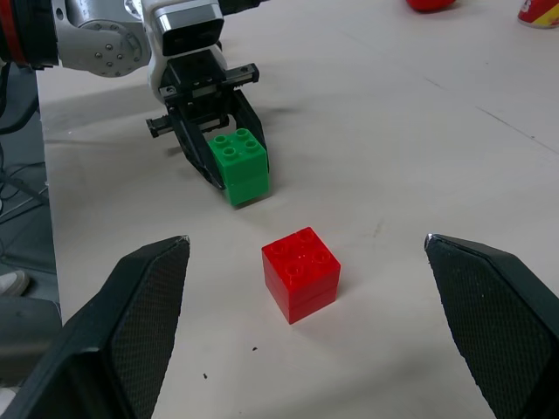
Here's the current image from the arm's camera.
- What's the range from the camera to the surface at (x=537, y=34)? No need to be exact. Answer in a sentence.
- Seen from the camera, the surface at (x=537, y=34) lies at a depth of 17 inches.
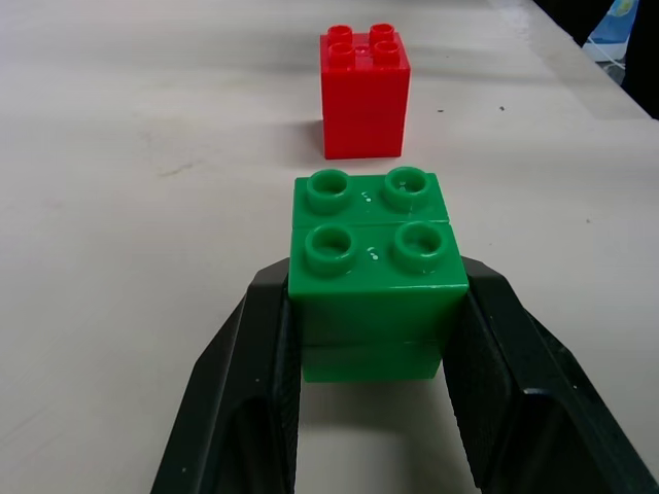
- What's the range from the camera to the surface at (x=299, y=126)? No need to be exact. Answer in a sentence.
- Seen from the camera, the surface at (x=299, y=126) lies at a depth of 7 inches.
